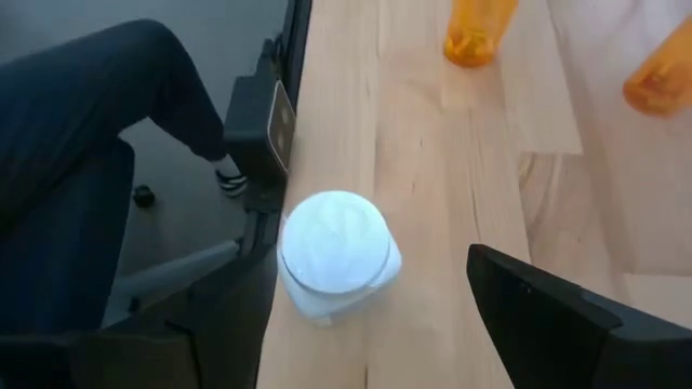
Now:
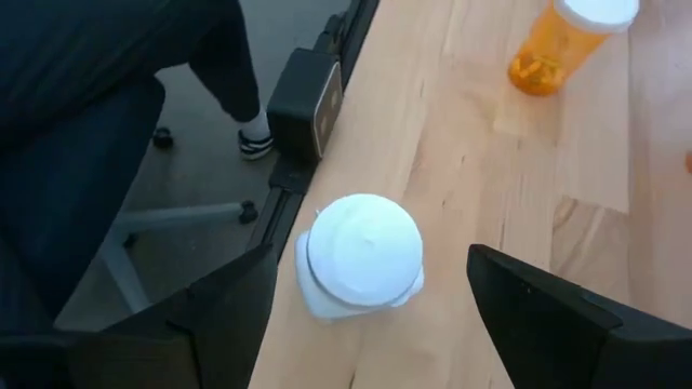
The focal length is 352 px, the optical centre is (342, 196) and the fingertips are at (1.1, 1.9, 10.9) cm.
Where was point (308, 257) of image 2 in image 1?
[286, 263]
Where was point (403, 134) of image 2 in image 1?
[360, 132]
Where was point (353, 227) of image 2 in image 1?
[319, 223]
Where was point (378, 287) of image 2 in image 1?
[354, 271]
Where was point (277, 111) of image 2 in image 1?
[232, 139]
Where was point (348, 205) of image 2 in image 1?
[311, 205]
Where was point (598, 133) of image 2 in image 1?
[539, 86]
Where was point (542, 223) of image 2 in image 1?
[508, 182]
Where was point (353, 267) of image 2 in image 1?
[325, 260]
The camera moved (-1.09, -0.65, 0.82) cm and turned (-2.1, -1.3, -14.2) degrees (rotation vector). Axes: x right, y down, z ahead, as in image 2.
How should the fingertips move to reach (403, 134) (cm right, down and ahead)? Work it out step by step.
In image 1: (360, 132)
Lens distortion: small
Without the rotation = (360, 132) rotated by (2.1, 1.3, 14.2) degrees = (385, 126)
Disparity in x = 385 - 403 = -18 px
Pixels from centre = 385 - 342 = 43 px
Depth = (focal length × move right - pixels from centre × move ahead) / disparity = (352 × (-1.09) - 43 × 0.82) / (-18) = (-383.68 - 35.26) / (-18) = -418.94 / (-18) = 23.3 cm
Right of the camera = (x - centre x) × depth / focal length = (403 - 342) × 23.3 / 352 = 4.0 cm
Down from the camera = (y - centre y) × depth / focal length = (134 - 196) × 23.3 / 352 = -4.1 cm
From the fingertips = (right, down, depth) - fingertips = (4.0, -4.1, 23.3) - (1.1, 1.9, 10.9) = (2.9, -6.0, 12.4) cm
If I closed now, would that point be between the fingertips? no
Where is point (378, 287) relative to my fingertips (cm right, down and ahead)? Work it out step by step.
In image 1: (354, 271)
Lens distortion: small
Without the rotation = (354, 271) rotated by (2.1, 1.3, 14.2) degrees = (345, 259)
Disparity in x = 345 - 378 = -33 px
Pixels from centre = 345 - 342 = 3 px
Depth = (focal length × move right - pixels from centre × move ahead) / disparity = (352 × (-1.09) - 3 × 0.82) / (-33) = (-383.68 - 2.46) / (-33) = -386.14 / (-33) = 11.7 cm
Right of the camera = (x - centre x) × depth / focal length = (378 - 342) × 11.7 / 352 = 1.2 cm
Down from the camera = (y - centre y) × depth / focal length = (287 - 196) × 11.7 / 352 = 3.0 cm
From the fingertips = (right, down, depth) - fingertips = (1.2, 3.0, 11.7) - (1.1, 1.9, 10.9) = (0.1, 1.1, 0.8) cm
If I closed now, would that point be between the fingertips? maybe
